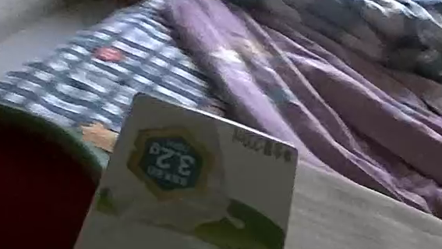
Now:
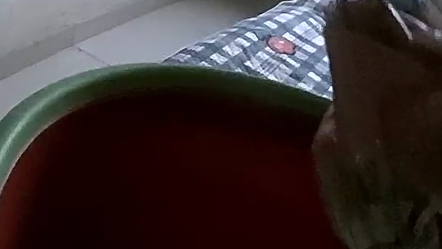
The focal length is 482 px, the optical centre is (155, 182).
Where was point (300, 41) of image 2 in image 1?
[131, 48]
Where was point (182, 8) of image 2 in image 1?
[39, 29]
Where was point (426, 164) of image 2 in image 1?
moved
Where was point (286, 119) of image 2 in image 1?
out of view
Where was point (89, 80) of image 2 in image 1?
out of view
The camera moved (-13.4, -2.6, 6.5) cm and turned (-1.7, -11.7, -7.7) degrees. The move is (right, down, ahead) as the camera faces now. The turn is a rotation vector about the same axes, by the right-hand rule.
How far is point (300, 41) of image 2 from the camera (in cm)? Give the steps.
Match in image 1: (131, 48)
Lens distortion: too large to triangulate
Estimated depth ≈ 119.3 cm
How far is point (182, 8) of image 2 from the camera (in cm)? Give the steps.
Match in image 1: (39, 29)
Lens distortion: too large to triangulate
Estimated depth ≈ 229.8 cm
